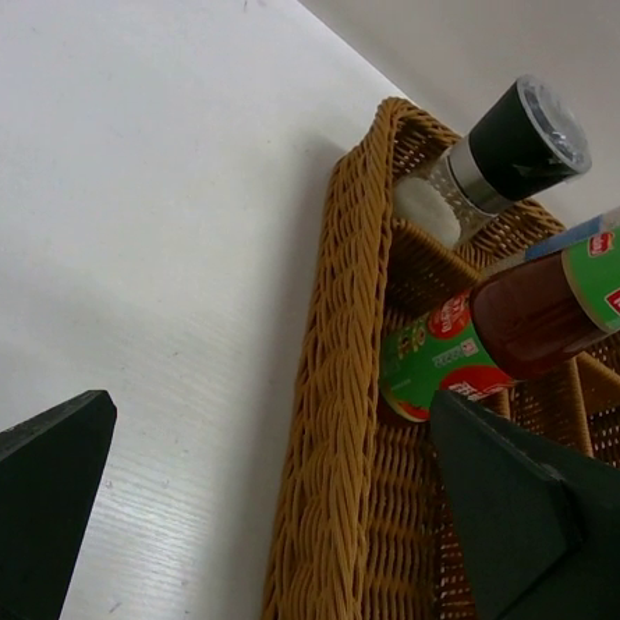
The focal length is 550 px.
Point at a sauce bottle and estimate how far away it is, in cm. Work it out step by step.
Pixel: (539, 312)
Edge pixels: (549, 255), (588, 344)
Span in pixels = √((588 − 549)² + (344 − 255)²) = 97 px
Real span ≈ 4.2 cm
Depth = focal length × real span / span in pixels = 550 × 4.2 / 97 = 23.8 cm
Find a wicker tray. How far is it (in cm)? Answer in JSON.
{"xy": [342, 598], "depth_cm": 18.7}
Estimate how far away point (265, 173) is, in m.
0.35
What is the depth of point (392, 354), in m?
0.29
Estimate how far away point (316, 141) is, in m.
0.40
